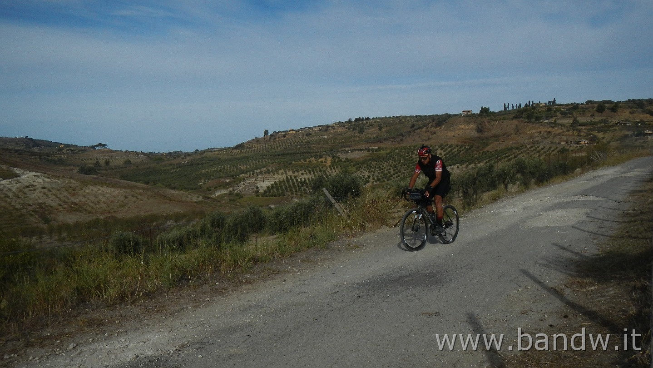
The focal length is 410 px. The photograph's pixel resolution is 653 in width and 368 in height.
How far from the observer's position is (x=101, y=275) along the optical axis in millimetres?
5801

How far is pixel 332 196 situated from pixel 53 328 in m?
9.04

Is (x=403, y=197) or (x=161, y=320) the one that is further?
(x=403, y=197)

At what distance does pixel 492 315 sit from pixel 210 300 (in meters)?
3.52

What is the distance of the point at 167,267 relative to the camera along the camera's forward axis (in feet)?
20.4

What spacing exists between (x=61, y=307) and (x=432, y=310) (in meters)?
4.55

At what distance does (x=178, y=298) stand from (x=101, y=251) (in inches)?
118

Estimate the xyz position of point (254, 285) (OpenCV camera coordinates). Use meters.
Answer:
(-1.07, 1.51, 6.13)

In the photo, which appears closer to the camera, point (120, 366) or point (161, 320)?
point (120, 366)

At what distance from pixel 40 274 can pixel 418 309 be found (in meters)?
5.06

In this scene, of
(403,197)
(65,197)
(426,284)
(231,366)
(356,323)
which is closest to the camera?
(231,366)

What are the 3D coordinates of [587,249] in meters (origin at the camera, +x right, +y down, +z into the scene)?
(4.46, 1.11, 7.05)

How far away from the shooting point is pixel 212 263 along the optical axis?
6.83 m

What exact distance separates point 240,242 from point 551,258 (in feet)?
20.1

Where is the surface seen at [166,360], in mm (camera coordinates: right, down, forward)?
(-1505, 1667, 3896)

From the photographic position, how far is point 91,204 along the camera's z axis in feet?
133

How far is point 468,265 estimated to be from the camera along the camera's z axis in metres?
6.63

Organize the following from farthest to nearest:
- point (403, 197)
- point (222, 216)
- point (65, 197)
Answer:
point (65, 197) → point (222, 216) → point (403, 197)

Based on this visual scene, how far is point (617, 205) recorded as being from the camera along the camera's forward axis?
1141cm

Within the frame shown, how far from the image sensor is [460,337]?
4125mm

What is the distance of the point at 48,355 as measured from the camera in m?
4.05

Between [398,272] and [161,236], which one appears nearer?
[398,272]

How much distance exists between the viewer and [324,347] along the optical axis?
404 cm
